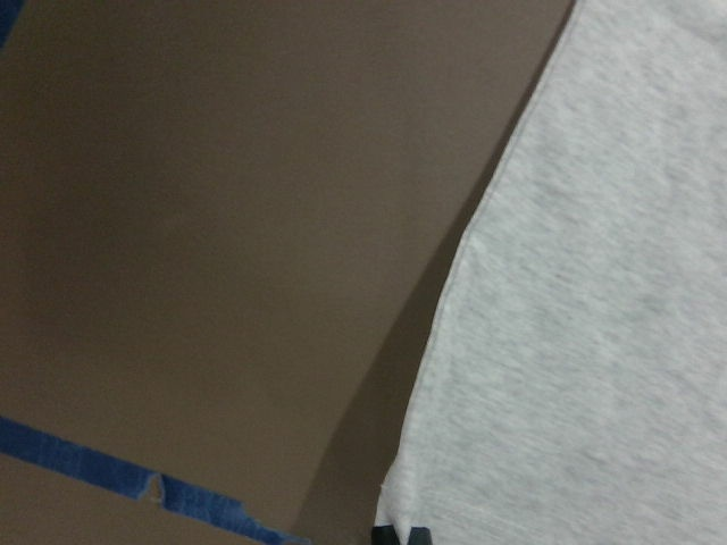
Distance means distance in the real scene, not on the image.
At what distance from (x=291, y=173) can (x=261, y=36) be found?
4.1 cm

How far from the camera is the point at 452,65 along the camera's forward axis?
0.166 m

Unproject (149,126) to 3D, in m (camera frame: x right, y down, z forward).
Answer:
(-0.062, -0.043, 0.152)

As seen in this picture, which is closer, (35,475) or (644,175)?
(35,475)

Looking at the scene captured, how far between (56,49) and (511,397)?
0.568 feet

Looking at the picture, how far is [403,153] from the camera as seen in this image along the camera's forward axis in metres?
0.165

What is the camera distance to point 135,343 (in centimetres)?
15.5

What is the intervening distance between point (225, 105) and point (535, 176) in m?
0.100

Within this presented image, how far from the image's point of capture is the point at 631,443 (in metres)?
0.184

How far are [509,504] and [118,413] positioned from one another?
5.07 inches

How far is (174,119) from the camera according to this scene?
153 millimetres

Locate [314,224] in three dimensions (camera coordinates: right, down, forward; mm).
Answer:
(-15, -16, 162)

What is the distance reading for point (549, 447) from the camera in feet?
0.589

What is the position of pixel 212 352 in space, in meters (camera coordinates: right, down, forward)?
(-0.045, 0.023, 0.159)

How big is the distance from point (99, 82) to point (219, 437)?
10.9cm

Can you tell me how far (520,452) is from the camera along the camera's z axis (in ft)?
0.582

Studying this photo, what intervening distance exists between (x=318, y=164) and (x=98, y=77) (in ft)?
0.218

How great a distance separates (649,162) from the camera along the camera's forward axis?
0.590 feet

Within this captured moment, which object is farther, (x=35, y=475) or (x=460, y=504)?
(x=460, y=504)

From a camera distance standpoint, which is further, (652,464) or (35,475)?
(652,464)

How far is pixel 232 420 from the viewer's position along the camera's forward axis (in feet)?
0.527
